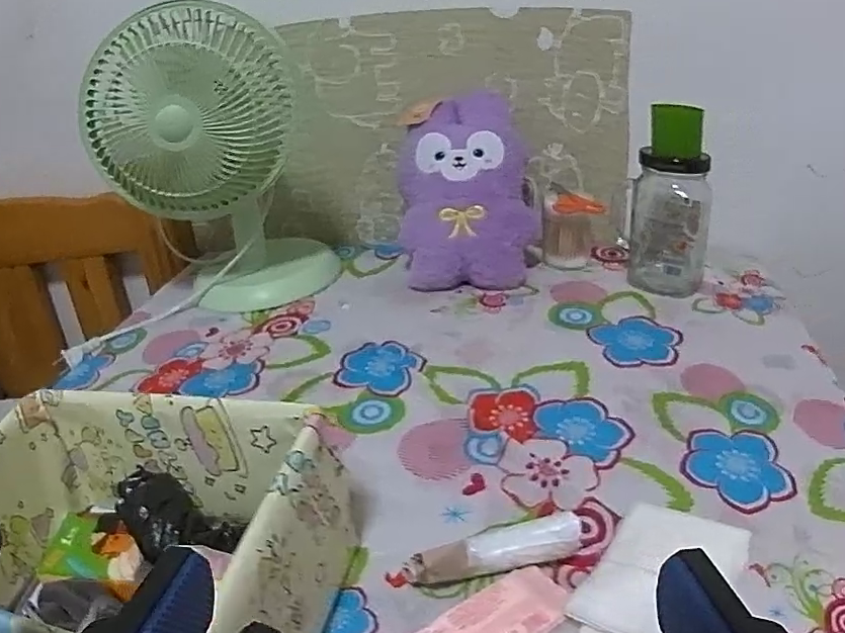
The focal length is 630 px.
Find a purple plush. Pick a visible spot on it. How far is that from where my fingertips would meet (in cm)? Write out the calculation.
Where the fingertips would meet: pixel (438, 559), depth ≈ 12.9 cm
Purple plush: pixel (461, 189), depth ≈ 61.0 cm
Forward = object depth - fingertip depth = 61.0 - 12.9 = 48.1 cm
Right of the fingertips ≈ 2.8 cm
Down from the fingertips ≈ -23.7 cm
Distance = √(forward² + right² + down²) = √(48.1² + 2.8² + (-23.7)²) = 53.7 cm
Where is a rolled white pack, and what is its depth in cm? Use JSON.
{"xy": [510, 547], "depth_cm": 31.6}
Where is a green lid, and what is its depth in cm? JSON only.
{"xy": [676, 133], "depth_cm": 52.8}
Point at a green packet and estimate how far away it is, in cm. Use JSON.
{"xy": [75, 547], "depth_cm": 30.9}
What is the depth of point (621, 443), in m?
0.42
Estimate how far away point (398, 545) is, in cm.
35.3
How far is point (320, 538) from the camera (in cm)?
28.8
